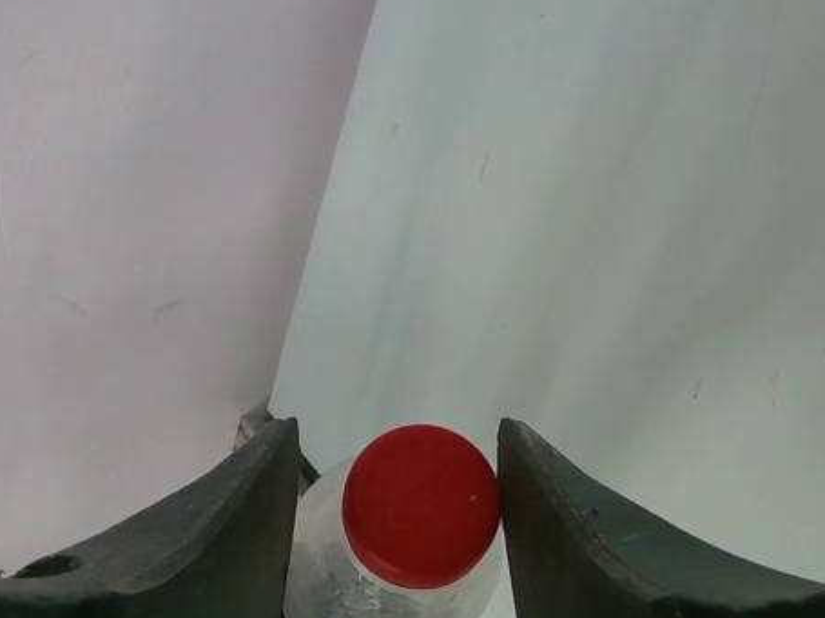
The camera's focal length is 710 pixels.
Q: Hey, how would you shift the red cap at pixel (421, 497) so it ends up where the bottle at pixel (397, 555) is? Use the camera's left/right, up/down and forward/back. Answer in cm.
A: left 0.4, down 0.9, back 0.4
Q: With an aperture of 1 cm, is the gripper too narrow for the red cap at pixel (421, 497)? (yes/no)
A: Yes
